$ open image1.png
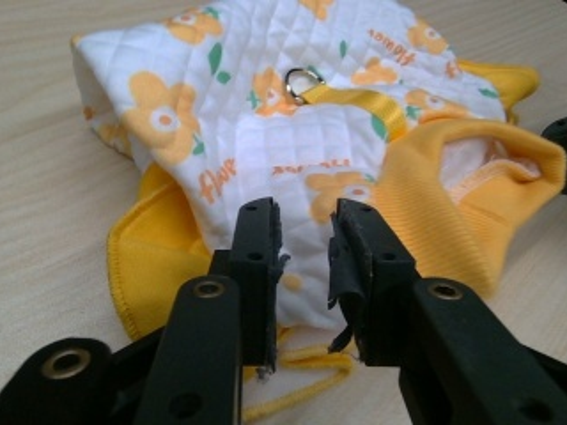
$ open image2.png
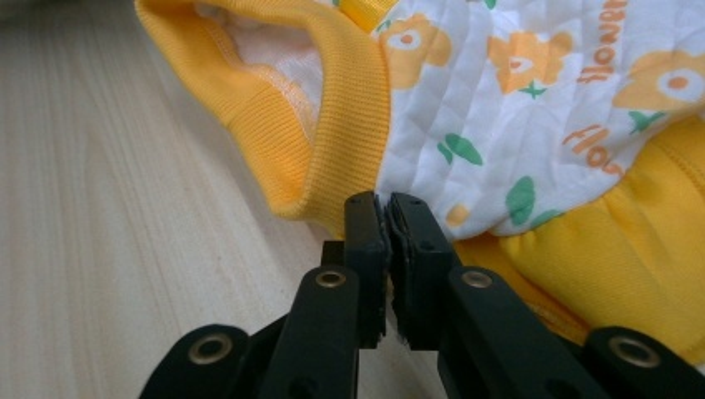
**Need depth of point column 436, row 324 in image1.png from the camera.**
It's 6.2 cm away.

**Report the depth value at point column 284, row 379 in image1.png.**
About 12.4 cm from the camera.

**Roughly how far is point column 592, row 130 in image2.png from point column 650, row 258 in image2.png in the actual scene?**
Straight line: 3.4 cm.

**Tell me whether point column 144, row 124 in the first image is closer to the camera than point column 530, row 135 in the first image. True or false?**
True.

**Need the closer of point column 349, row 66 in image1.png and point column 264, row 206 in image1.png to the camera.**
Point column 264, row 206 in image1.png is in front.

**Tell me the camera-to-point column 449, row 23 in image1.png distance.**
32.7 cm or so.

